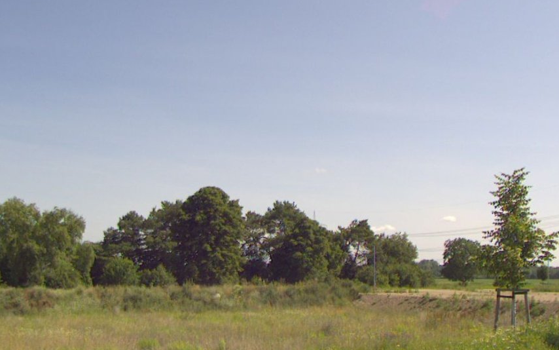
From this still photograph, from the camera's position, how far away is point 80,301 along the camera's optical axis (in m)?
48.2

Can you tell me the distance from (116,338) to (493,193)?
19291 millimetres

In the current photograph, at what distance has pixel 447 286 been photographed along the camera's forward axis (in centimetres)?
6797

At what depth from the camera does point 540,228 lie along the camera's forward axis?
1627cm

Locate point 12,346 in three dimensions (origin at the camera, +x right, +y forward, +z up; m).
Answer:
(-11.18, 25.58, -6.86)

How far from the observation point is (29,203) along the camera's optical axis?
232ft

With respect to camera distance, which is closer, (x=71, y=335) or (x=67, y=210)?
(x=71, y=335)

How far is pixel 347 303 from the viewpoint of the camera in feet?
185

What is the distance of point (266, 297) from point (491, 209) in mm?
44233

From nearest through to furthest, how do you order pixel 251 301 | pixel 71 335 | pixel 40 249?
1. pixel 71 335
2. pixel 251 301
3. pixel 40 249

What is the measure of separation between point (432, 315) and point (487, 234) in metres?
27.5

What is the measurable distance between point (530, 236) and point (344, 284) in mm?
51461

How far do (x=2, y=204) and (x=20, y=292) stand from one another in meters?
26.8

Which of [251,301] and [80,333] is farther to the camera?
[251,301]

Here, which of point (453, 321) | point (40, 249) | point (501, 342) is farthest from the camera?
point (40, 249)

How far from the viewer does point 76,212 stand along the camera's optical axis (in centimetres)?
7683

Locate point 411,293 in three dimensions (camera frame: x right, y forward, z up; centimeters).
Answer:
(1204, 5964, -1056)

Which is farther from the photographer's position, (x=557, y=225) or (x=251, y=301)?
(x=251, y=301)

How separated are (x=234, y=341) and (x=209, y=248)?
5152cm

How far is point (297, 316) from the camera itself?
145 feet

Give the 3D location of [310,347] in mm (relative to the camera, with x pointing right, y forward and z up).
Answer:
(1355, 27709, -7218)

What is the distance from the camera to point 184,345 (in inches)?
981

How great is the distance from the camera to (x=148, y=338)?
2774cm
